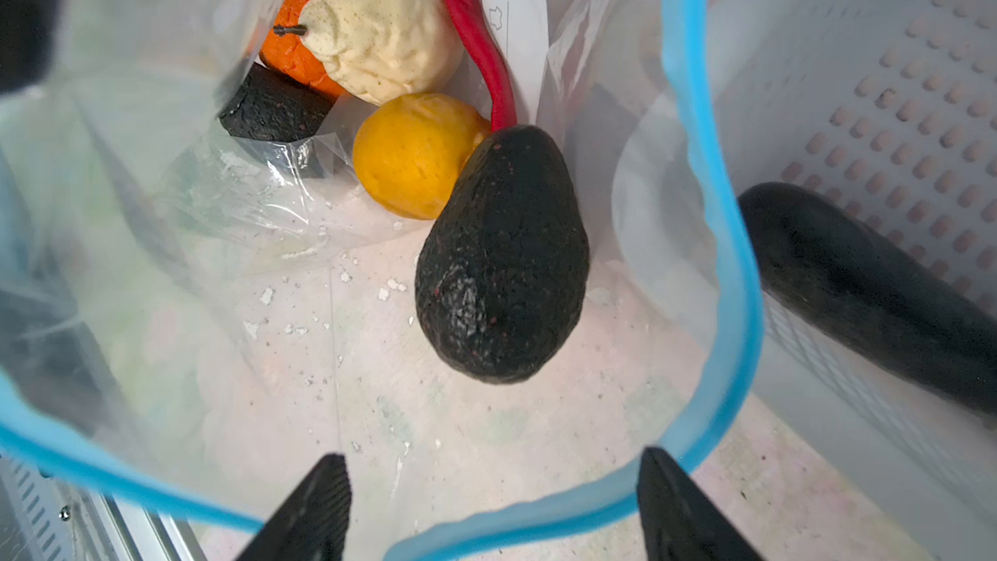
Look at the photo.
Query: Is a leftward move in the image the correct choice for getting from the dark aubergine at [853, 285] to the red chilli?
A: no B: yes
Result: B
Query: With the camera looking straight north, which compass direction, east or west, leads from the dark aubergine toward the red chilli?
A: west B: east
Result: A
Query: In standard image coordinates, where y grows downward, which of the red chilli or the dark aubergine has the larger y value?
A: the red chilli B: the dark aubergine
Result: B
